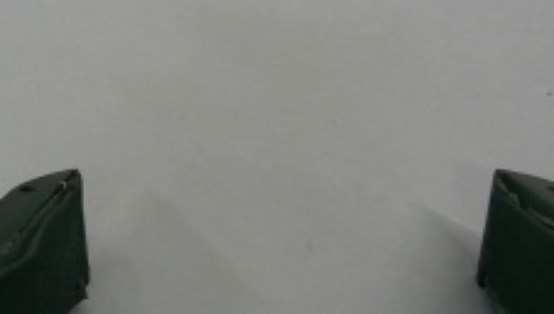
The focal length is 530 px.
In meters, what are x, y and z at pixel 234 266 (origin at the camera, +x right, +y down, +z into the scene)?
(-0.008, 0.021, 0.103)

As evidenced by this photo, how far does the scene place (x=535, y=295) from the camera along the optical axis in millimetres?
79

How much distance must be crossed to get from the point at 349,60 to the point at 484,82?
0.106 feet

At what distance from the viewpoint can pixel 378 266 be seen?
10.5 cm

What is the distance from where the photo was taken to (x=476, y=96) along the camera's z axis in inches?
5.08

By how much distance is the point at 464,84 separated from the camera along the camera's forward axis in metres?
0.13

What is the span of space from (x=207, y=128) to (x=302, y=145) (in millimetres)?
22

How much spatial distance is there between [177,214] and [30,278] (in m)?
0.04

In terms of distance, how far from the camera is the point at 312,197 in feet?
0.37

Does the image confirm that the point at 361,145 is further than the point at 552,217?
Yes

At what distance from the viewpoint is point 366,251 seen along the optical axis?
107mm

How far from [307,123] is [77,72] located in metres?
0.06

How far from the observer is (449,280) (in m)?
0.10

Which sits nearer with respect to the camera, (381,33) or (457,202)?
(457,202)

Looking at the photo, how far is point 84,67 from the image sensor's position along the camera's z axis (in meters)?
0.12

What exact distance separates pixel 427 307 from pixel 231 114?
0.190ft

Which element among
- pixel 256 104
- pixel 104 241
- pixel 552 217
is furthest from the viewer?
pixel 256 104

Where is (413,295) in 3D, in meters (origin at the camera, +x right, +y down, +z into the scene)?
(0.026, 0.026, 0.103)

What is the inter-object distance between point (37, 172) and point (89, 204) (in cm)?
1.4

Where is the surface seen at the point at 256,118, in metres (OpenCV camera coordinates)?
(-0.005, -0.009, 0.121)

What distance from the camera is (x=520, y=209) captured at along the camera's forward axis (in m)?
0.08

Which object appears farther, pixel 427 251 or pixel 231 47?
pixel 231 47

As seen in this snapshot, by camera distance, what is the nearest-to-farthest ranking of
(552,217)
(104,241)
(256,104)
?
(552,217)
(104,241)
(256,104)
